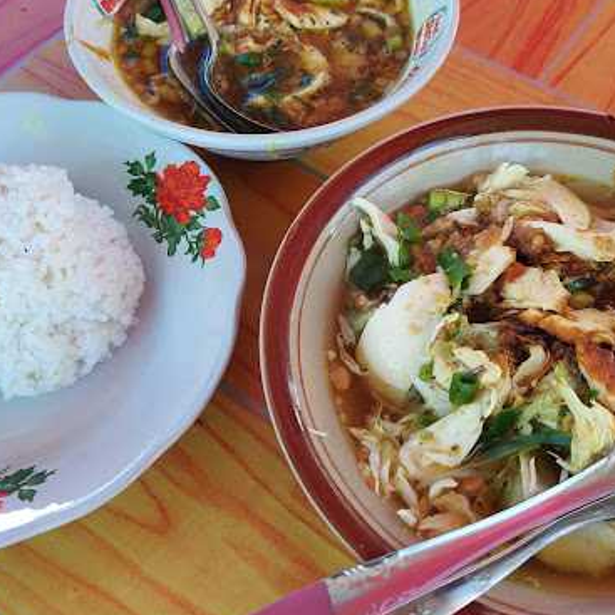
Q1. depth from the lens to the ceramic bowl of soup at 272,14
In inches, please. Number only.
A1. 19.5

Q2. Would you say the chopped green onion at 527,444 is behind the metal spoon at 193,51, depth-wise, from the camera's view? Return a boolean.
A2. False

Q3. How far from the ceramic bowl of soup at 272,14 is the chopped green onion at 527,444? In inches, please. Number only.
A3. 8.4

